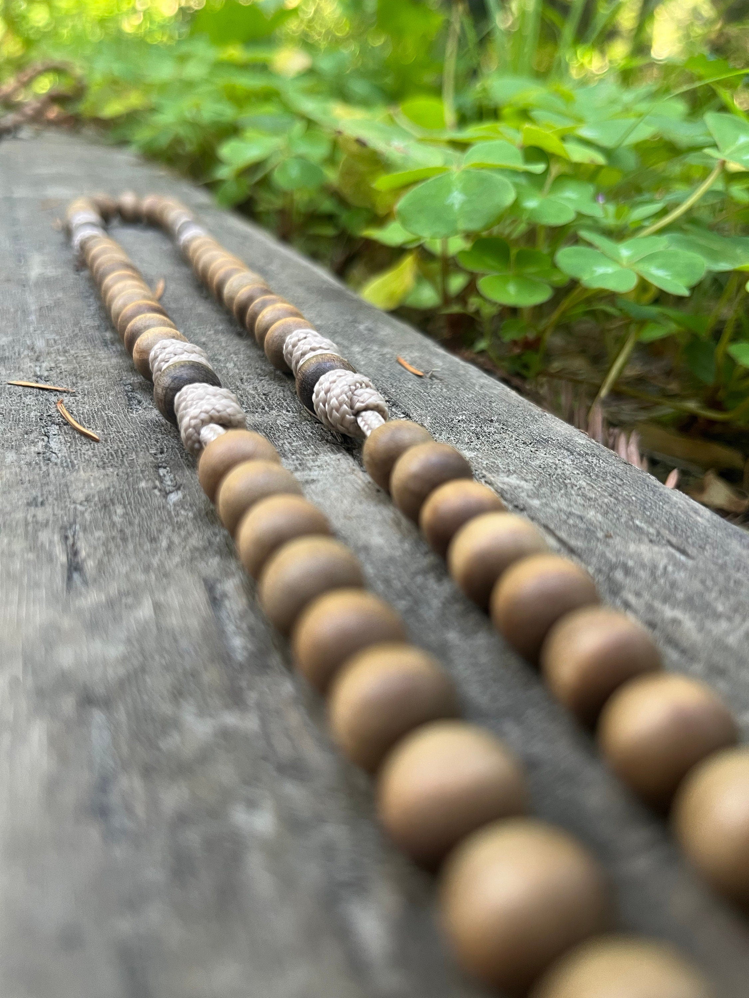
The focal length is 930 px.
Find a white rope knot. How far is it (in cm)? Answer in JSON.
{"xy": [347, 401], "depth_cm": 9.4}
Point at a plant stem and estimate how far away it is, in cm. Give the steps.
Position in the image: (617, 366)
Opposite edges: (588, 417), (639, 324)
Apparent size = √((639 - 588)² + (417 - 324)²) = 106 px
True size ≈ 1.5 cm
Distance from the camera = focal length × true size / apparent size = 930 × 1.5 / 106 = 13.2 cm
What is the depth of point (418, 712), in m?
0.06
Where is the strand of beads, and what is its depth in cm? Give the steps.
Position in the image: (379, 683)
Opposite edges: (68, 216), (685, 994)
Apparent size = √((685 - 68)² + (994 - 216)²) = 993 px
True size ≈ 6.7 cm
Distance from the camera = focal length × true size / apparent size = 930 × 6.7 / 993 = 6.3 cm
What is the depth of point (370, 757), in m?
0.06
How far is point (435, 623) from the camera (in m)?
0.07
